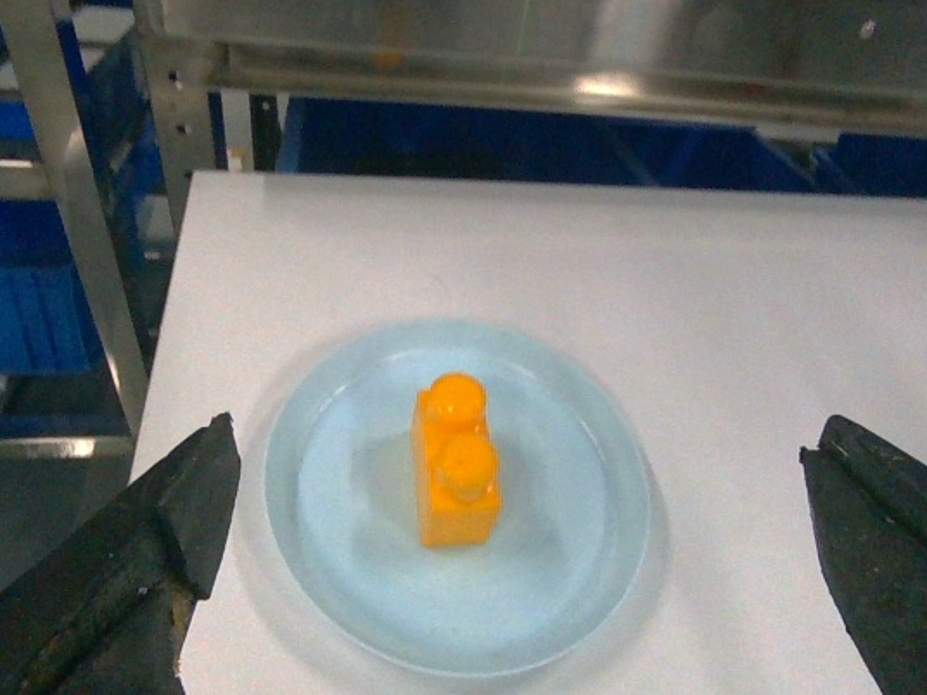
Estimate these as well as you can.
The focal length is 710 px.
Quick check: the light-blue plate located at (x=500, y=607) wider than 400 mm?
no
